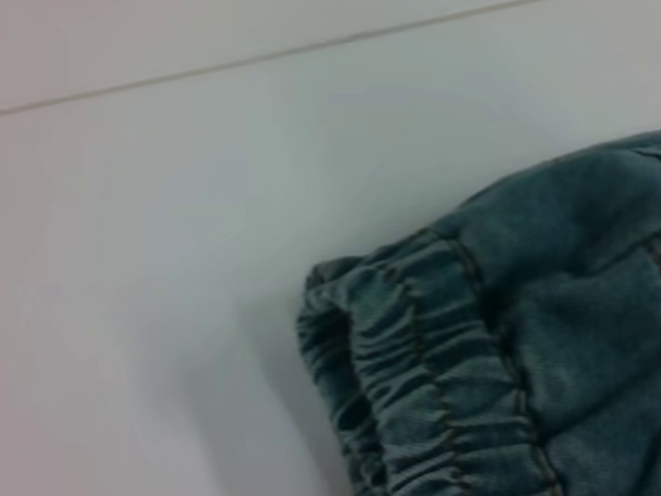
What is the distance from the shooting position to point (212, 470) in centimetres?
22.1

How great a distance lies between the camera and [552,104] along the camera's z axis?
0.330 m

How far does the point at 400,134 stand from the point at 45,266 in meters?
0.145

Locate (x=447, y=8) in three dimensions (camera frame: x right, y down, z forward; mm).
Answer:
(54, -112, 363)

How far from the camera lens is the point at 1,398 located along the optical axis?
0.748 feet

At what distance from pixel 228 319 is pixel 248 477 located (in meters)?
0.054

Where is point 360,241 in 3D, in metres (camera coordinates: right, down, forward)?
(0.011, -0.002, 0.276)

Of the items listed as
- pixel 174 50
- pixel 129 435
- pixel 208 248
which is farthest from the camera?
pixel 174 50

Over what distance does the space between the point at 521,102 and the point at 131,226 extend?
0.562 ft

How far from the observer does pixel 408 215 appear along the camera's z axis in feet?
0.937

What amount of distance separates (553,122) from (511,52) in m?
0.045

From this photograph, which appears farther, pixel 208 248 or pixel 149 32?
pixel 149 32

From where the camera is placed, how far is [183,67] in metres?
0.322

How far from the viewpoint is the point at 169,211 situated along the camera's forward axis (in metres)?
0.276

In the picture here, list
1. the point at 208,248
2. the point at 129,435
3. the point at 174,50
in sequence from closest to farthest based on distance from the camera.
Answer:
the point at 129,435 < the point at 208,248 < the point at 174,50

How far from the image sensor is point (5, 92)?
11.93 inches

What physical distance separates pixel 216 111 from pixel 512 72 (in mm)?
131

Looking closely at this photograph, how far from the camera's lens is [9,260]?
0.256 m

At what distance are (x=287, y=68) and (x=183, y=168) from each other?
0.234ft

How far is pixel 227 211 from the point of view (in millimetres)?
278

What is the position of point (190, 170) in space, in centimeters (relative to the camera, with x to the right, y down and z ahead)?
(-5.3, -2.9, 28.8)

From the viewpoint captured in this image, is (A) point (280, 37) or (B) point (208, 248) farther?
(A) point (280, 37)
